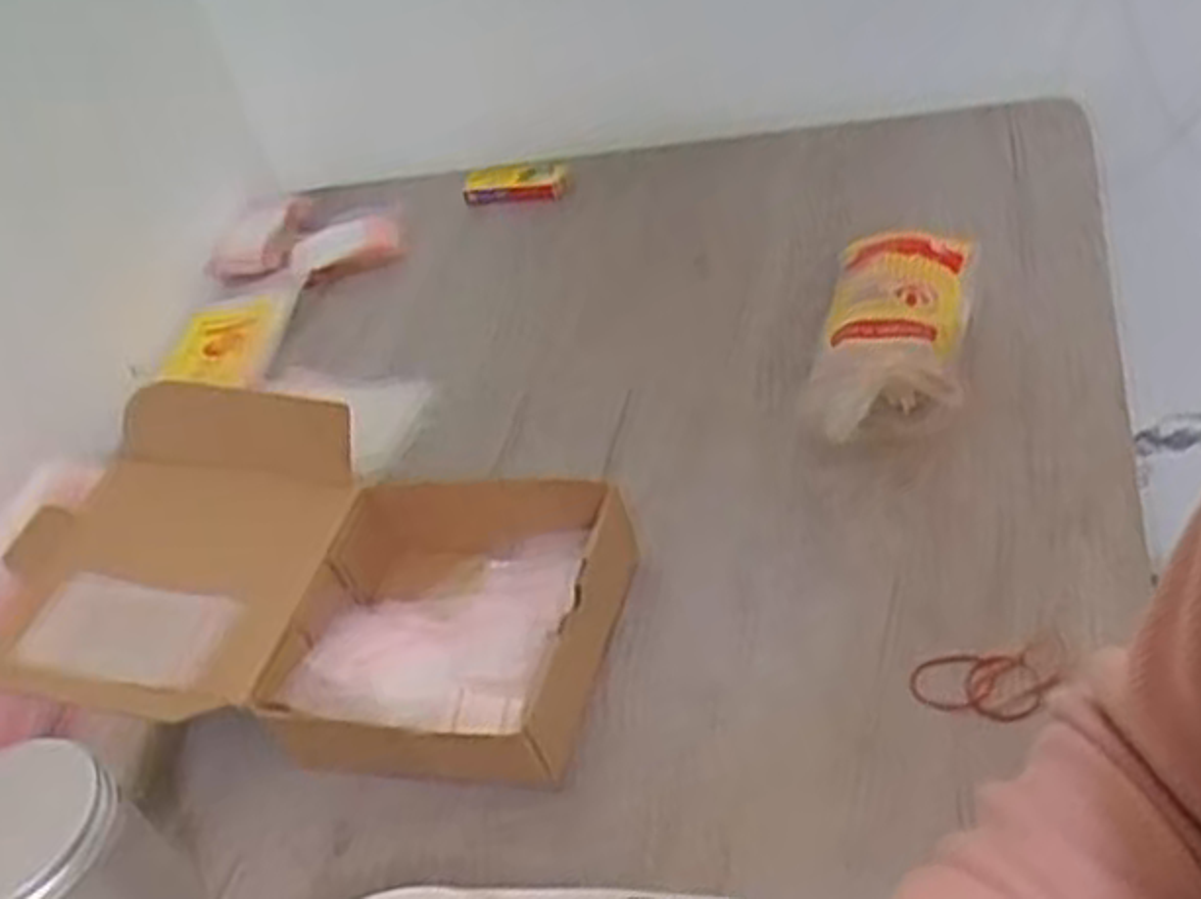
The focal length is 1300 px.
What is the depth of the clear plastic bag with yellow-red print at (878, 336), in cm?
78.9
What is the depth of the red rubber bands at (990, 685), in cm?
62.1
